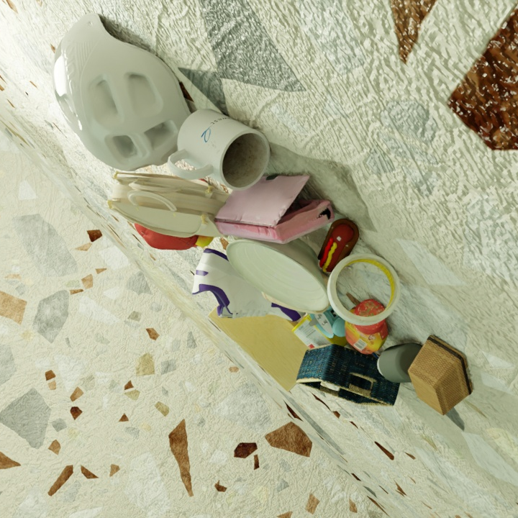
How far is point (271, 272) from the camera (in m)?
0.980
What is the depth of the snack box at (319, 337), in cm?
132.1
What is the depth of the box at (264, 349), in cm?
149.6
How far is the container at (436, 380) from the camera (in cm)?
94.9
